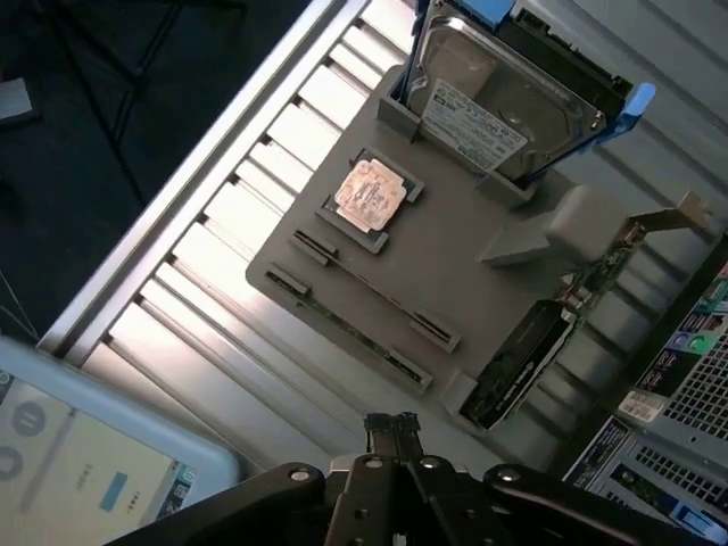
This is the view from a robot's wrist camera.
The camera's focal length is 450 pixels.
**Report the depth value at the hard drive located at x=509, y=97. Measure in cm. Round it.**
The camera is 23cm from the hard drive located at x=509, y=97.

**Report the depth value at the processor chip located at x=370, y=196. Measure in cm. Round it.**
The camera is 33cm from the processor chip located at x=370, y=196.

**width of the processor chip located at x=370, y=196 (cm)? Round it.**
Maybe 4cm.

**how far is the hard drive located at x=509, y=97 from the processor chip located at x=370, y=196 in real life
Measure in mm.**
Around 129mm, point to point.

